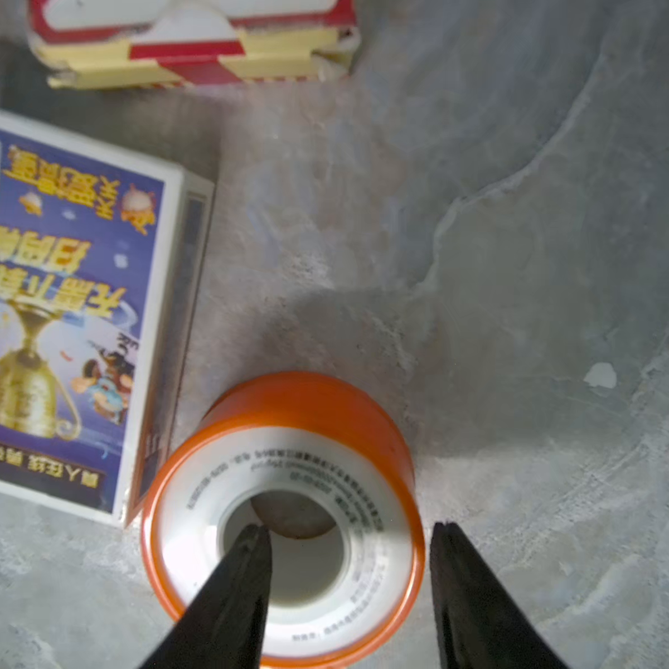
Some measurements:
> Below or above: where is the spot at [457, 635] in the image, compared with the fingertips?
below
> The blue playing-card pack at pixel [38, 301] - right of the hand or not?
no
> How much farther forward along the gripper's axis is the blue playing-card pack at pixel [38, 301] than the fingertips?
about 2.2 centimetres
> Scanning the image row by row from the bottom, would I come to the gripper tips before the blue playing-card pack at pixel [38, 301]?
yes
